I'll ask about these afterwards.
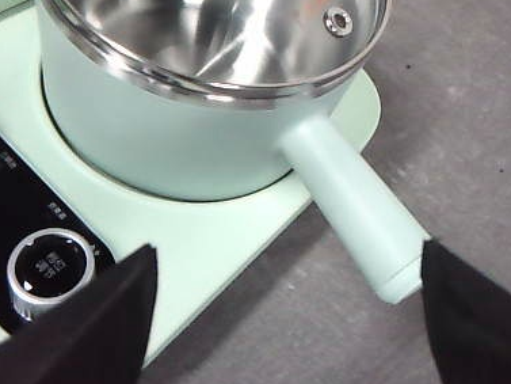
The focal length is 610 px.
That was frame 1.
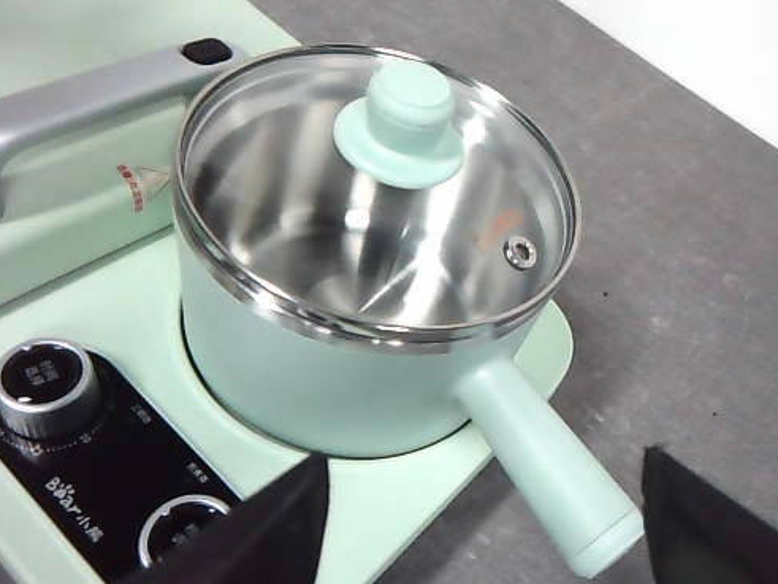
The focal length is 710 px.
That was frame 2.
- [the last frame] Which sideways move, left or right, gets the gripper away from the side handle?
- left
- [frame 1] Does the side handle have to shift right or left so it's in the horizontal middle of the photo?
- left
